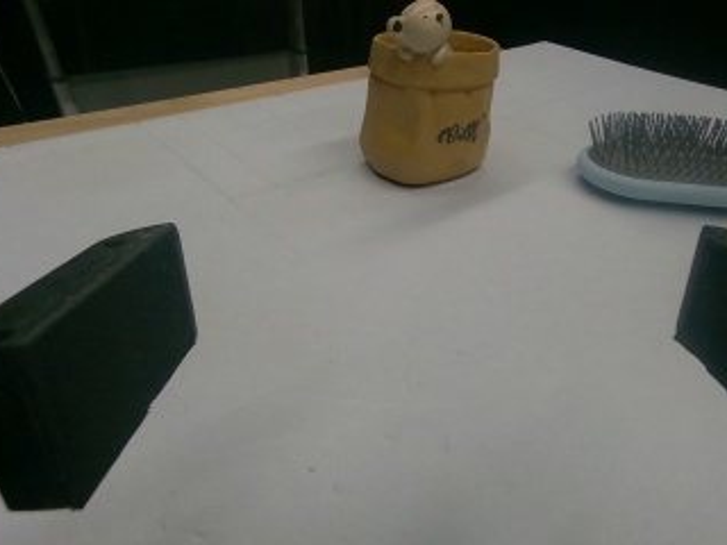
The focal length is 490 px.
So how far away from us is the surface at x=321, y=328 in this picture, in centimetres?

20.5cm, roughly.

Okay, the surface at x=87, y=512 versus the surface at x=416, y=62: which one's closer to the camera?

Should be the surface at x=87, y=512.

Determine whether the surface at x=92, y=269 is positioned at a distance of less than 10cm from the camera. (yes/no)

Yes

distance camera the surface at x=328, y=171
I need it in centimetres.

Roughly 32.3cm.

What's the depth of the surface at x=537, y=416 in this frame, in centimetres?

Maybe 16.7cm.

